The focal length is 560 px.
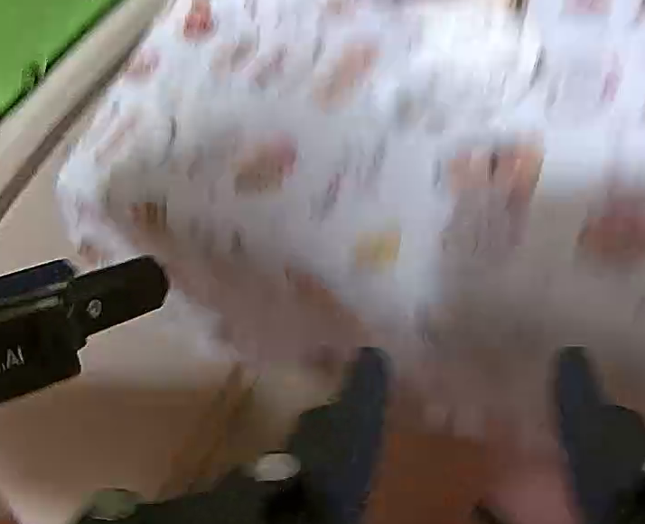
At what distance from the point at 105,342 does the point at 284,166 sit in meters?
0.410

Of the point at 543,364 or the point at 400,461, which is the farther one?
the point at 400,461

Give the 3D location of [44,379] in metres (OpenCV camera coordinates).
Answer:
(-0.074, 0.031, 0.130)

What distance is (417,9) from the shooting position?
264 millimetres

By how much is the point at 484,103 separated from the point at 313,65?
0.359 ft

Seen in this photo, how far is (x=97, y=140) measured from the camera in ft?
1.156

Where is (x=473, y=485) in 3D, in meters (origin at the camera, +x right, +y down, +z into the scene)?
(0.136, 0.220, 0.496)

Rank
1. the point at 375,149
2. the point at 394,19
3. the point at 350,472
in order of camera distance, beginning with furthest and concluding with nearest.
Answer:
the point at 394,19
the point at 375,149
the point at 350,472

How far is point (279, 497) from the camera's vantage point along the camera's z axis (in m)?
0.080

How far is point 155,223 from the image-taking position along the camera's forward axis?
0.855 feet

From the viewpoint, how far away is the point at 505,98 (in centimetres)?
19.3

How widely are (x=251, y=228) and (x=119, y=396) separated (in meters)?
0.455

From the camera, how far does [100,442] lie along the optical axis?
0.588 meters

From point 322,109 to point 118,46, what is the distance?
1.064 ft

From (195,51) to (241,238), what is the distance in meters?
0.205

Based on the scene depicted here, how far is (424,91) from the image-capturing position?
0.713 feet

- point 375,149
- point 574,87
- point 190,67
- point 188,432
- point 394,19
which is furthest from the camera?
point 188,432

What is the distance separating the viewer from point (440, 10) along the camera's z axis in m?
0.253

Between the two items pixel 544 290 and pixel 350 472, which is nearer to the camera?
pixel 350 472

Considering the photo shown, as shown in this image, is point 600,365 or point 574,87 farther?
point 574,87

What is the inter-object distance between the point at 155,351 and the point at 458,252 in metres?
0.518

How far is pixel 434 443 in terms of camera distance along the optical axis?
47.0 centimetres

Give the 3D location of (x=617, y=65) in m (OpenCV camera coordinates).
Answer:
(0.107, -0.073, 0.175)
